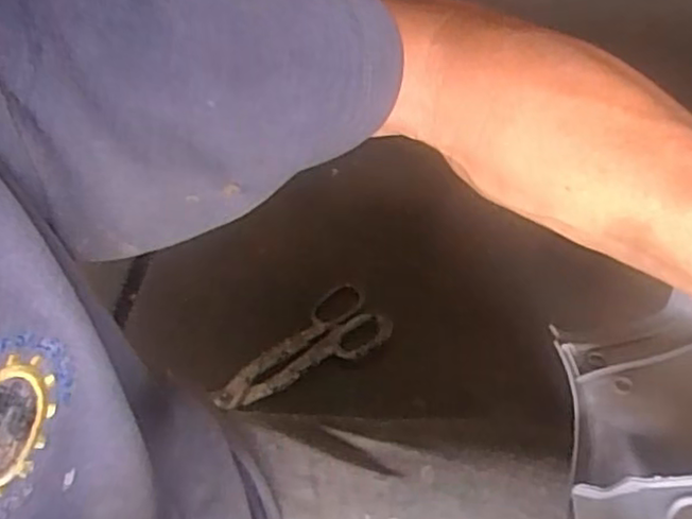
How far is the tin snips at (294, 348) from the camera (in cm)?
79.9
